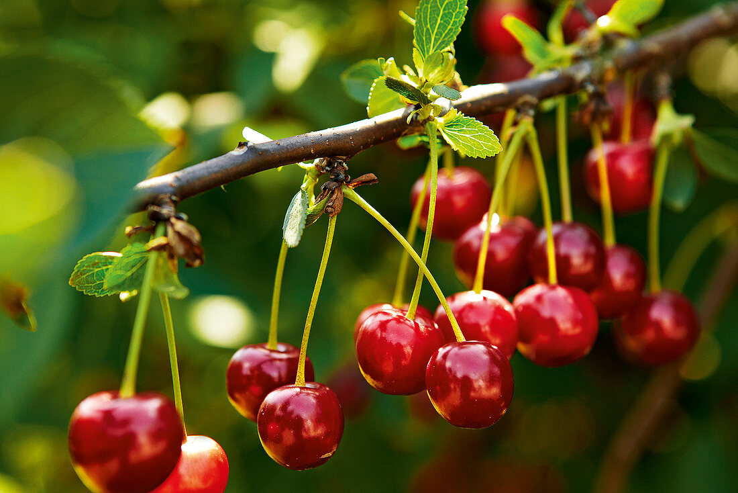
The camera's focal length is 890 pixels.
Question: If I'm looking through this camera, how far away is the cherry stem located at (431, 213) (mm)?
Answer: 199

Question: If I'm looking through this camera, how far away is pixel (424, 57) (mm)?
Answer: 205

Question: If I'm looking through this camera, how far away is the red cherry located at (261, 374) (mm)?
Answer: 206

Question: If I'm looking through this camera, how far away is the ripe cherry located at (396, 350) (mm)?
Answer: 195

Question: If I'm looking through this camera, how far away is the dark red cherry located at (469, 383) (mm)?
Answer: 185

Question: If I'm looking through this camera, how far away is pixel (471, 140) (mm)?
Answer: 204

